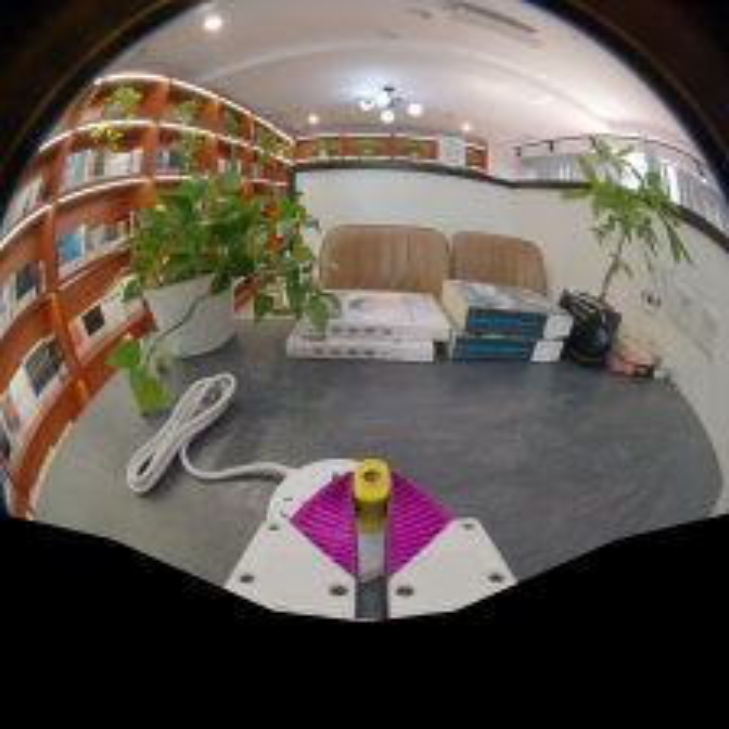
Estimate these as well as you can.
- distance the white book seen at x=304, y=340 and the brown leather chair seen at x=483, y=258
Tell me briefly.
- It comes to 79.7 cm.
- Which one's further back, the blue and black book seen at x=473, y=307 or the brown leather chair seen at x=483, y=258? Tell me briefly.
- The brown leather chair is the more distant one.
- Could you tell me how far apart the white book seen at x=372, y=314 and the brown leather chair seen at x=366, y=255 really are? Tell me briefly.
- I get 49.7 cm.
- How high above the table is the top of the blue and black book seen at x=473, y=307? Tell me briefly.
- Its top is 8.7 cm up.
